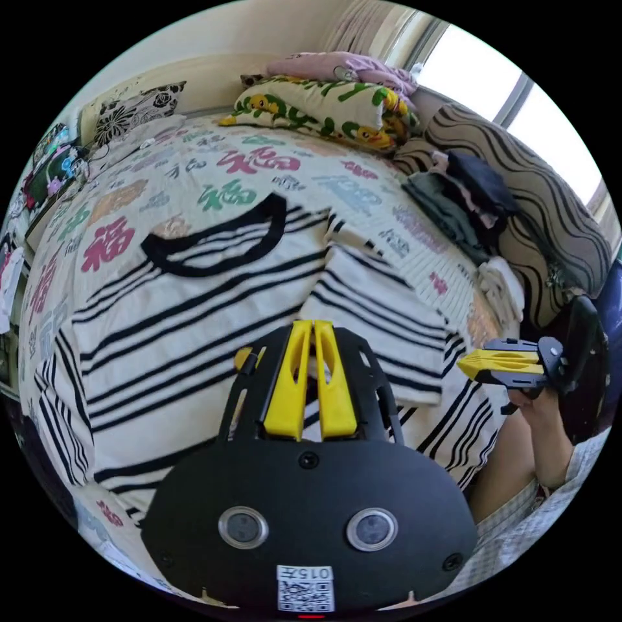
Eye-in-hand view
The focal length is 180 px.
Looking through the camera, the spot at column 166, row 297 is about 23 centimetres away.
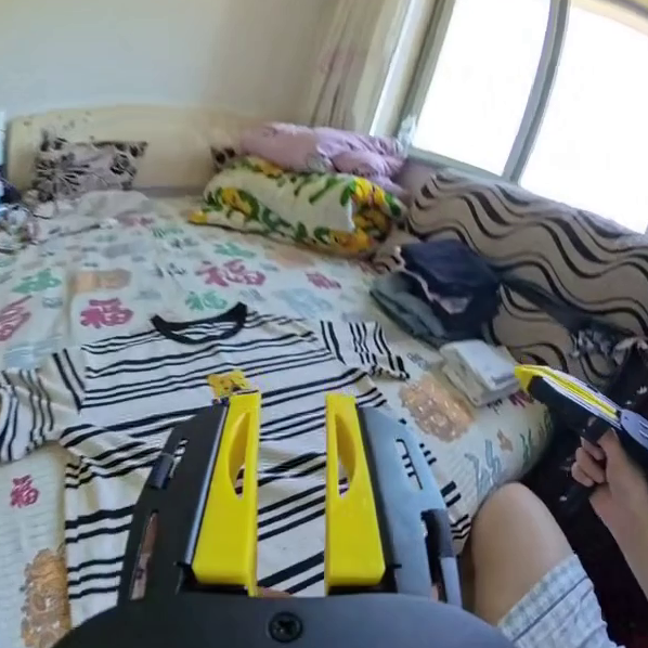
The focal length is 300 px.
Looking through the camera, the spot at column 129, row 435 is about 49 centimetres away.
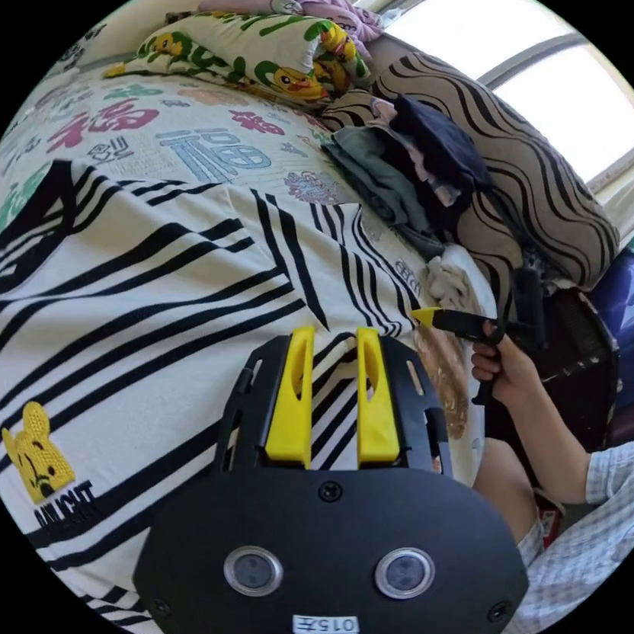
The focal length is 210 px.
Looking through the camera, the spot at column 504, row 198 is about 60 centimetres away.
